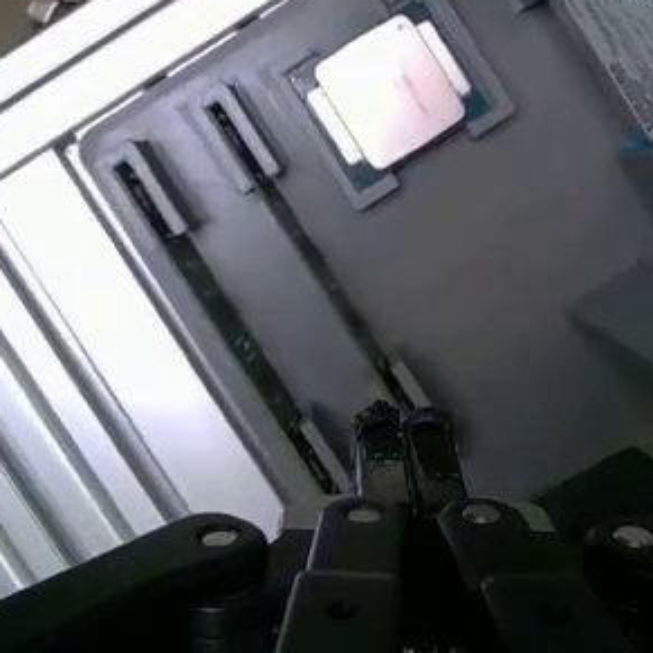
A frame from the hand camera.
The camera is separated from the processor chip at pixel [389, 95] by 29.7 centimeters.
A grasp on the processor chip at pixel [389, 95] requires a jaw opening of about 4.8 centimeters.
